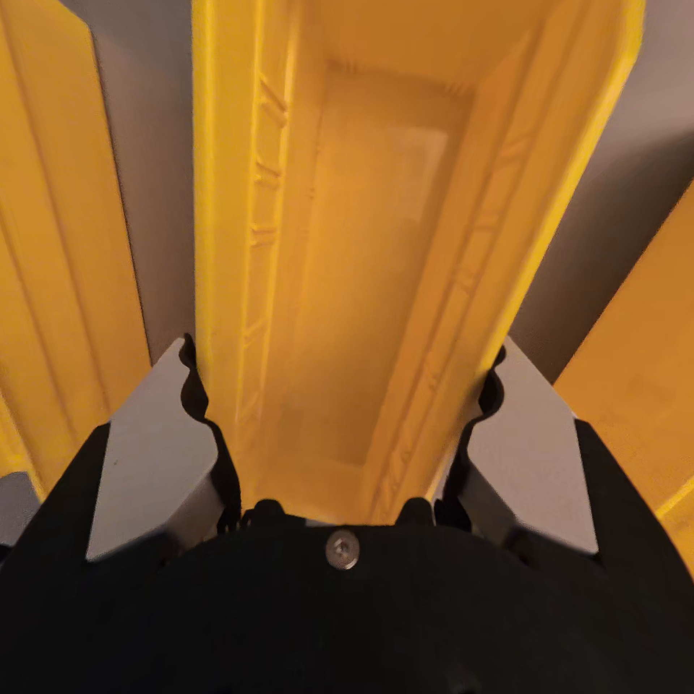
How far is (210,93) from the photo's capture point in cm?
8.0

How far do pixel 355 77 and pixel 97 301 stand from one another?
19.2 centimetres

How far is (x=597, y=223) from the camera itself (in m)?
0.170

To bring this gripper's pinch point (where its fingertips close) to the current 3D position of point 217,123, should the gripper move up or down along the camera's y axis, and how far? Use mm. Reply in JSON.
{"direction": "up", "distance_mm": 52}

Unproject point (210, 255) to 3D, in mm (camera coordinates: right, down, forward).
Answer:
(-46, -31, 98)

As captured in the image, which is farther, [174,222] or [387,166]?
[174,222]

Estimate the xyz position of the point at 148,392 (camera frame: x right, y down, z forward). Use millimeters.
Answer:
(-62, 14, 90)

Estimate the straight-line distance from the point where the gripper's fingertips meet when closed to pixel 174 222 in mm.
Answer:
136

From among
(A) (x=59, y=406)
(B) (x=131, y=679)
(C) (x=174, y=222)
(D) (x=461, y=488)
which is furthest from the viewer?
(C) (x=174, y=222)

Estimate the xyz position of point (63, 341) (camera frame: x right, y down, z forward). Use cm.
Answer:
(-15.0, -0.3, 15.4)

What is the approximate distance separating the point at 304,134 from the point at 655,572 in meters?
0.185

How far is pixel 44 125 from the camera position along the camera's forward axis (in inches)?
5.28

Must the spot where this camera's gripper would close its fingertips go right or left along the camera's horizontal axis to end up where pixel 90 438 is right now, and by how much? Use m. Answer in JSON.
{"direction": "left", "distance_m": 0.065}

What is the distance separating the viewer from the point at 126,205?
0.621 feet

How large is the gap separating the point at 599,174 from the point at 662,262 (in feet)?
0.189

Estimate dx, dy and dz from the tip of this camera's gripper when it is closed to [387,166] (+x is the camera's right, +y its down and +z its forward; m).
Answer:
(0.025, -0.091, 0.015)

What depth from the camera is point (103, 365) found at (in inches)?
7.23

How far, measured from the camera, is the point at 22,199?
0.421 ft

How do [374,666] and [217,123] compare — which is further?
[217,123]

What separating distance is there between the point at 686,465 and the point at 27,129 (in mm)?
312

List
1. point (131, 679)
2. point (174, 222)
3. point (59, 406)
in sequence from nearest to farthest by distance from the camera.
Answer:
point (131, 679) < point (59, 406) < point (174, 222)

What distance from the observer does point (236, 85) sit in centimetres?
8.9

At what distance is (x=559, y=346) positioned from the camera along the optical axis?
7.86 inches

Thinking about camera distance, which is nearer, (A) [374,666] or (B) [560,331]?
(A) [374,666]

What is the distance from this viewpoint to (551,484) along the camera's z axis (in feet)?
0.211
